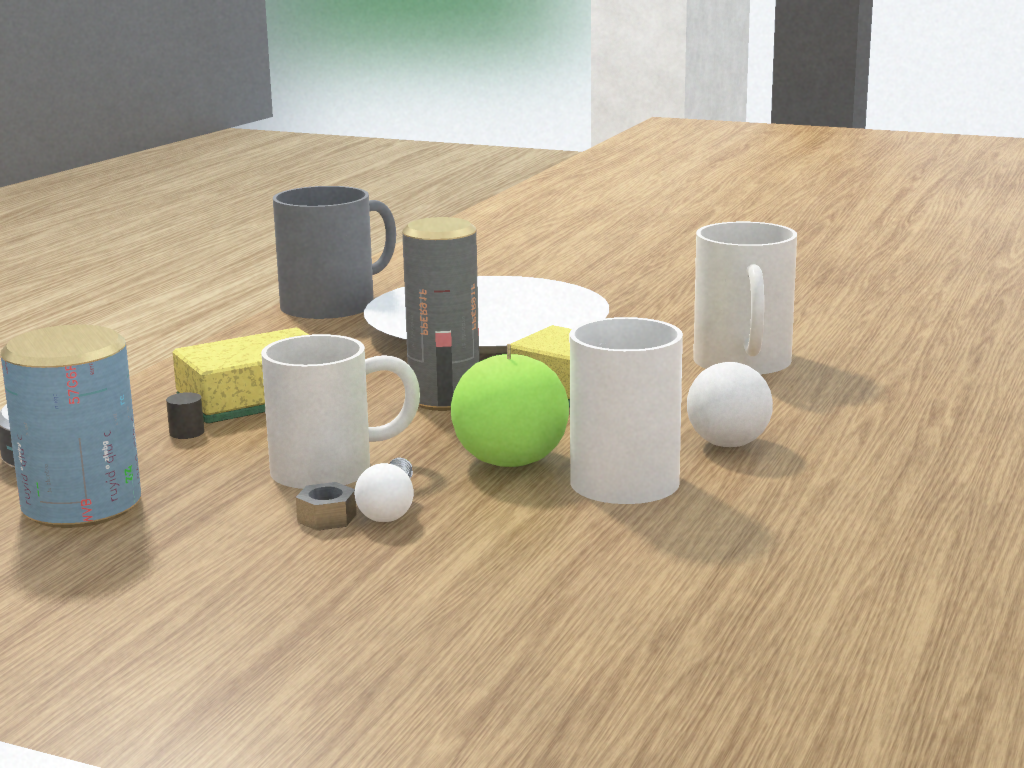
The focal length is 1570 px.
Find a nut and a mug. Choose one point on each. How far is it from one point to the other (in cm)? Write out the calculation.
Nut: at (326, 506), depth ≈ 95.1 cm
Mug: at (625, 409), depth ≈ 96.4 cm
Difference in the image plane ≈ 19.1 cm
Depth difference = 96.4 - 95.1 = 1.3 cm
Total distance = √(difference in the image plane² + depth difference²) = √(19.1² + 1.3²) = 19.1 cm
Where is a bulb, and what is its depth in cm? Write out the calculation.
Position in the image: (385, 490)
Edge pixels: (355, 490), (412, 490)
Apparent span = 412 - 355 = 57 px
Real span ≈ 3.4 cm
Distance from the camera = focal length · real span / apparent span = 1570 · 3.4 / 57 = 93.6 cm
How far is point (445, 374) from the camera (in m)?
1.136
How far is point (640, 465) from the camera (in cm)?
97.7
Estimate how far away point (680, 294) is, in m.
1.428
